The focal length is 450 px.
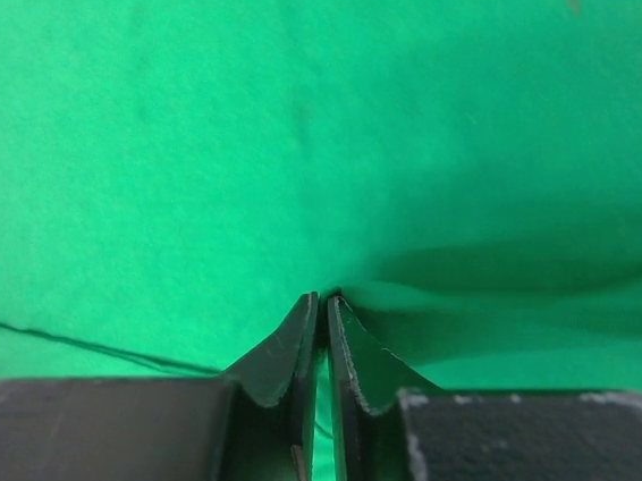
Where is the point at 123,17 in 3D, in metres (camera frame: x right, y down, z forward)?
(-0.082, -0.092, 0.186)

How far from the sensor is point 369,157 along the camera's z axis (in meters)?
0.156

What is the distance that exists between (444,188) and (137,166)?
0.142 m

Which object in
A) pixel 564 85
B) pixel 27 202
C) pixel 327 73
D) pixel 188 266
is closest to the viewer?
pixel 564 85

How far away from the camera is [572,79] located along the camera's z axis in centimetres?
12.2

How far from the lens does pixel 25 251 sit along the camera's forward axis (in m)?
0.278

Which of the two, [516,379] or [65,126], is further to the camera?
[65,126]

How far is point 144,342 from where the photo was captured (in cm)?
25.0

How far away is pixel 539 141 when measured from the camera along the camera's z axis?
13.0 cm

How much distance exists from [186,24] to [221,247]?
9.1cm

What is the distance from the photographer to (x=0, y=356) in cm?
34.2

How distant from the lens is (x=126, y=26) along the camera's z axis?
0.612 feet

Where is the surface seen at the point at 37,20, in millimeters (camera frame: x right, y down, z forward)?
(-132, -102, 209)

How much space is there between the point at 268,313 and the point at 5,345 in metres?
0.255

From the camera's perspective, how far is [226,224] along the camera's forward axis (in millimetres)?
195

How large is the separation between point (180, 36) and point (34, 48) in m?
0.094

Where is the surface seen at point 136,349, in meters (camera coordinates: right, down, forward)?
(-0.106, 0.063, 0.256)

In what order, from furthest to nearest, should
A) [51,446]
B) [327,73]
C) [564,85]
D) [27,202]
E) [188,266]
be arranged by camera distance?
[27,202]
[188,266]
[327,73]
[564,85]
[51,446]

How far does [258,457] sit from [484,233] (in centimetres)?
12.1

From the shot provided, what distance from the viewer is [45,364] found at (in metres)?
0.312

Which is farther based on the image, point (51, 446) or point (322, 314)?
point (322, 314)

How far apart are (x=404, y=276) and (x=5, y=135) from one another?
23.6 centimetres

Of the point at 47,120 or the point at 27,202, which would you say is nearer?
the point at 47,120
